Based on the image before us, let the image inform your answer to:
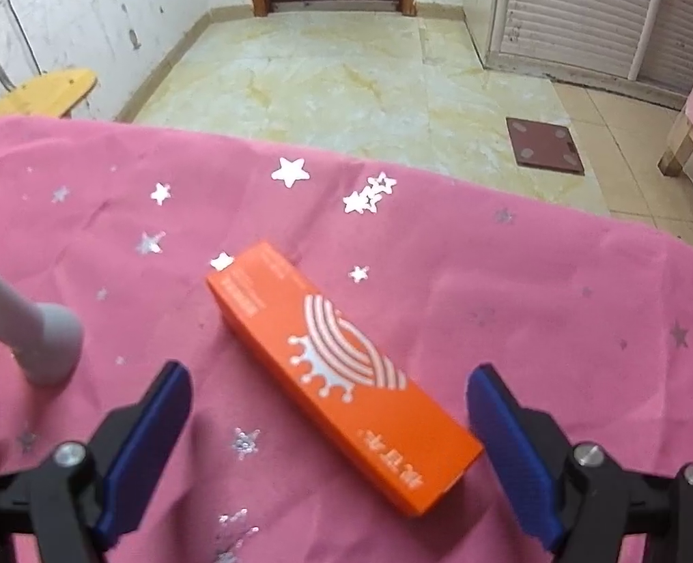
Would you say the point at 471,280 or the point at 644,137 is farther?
the point at 644,137

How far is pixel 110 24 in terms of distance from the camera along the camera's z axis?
121.9cm

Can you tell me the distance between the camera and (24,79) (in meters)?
0.87

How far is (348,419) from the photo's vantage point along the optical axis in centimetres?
10.2

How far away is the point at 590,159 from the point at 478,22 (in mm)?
858

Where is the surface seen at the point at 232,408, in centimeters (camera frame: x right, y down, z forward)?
(-3.6, 4.0, 12.5)

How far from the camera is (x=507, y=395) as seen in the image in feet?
0.33

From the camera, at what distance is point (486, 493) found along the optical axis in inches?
4.29

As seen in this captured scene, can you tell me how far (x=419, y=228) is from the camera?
161 mm

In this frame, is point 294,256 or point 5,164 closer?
point 294,256

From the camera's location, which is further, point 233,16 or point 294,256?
point 233,16

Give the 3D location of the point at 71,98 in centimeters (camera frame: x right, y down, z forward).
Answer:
(-54.0, -35.7, 64.1)

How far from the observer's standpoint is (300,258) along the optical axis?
0.510ft

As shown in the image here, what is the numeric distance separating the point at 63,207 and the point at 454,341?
0.19m

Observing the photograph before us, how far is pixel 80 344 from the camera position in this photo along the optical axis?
0.14 metres

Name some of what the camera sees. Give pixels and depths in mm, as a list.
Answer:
- orange box [343,374]: 108 mm

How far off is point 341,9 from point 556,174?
1575 millimetres

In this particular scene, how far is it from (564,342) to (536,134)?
1.48 metres
